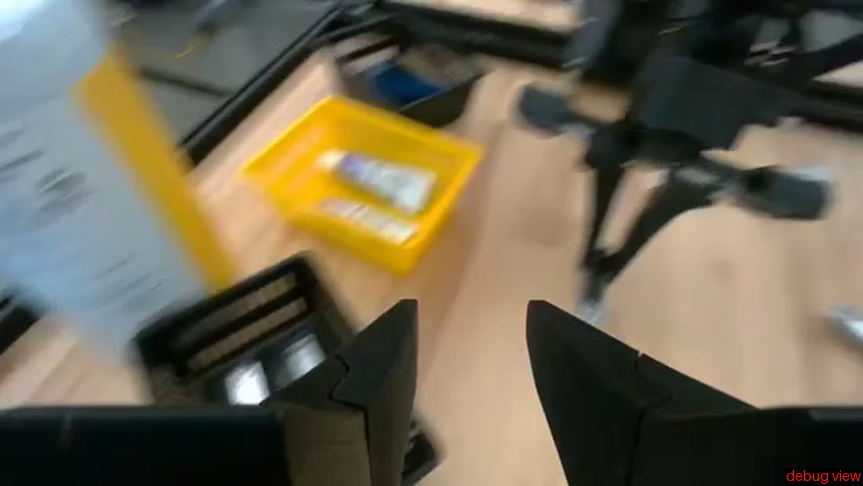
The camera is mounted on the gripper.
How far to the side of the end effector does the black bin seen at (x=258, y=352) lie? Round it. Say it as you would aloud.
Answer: Thirteen centimetres left.
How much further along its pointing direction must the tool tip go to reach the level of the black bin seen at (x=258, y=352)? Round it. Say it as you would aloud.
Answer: Fifteen centimetres.
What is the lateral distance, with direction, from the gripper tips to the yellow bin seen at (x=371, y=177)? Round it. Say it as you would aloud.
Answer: Seven centimetres left.
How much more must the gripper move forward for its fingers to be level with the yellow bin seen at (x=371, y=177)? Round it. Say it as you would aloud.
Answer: Twenty-seven centimetres.
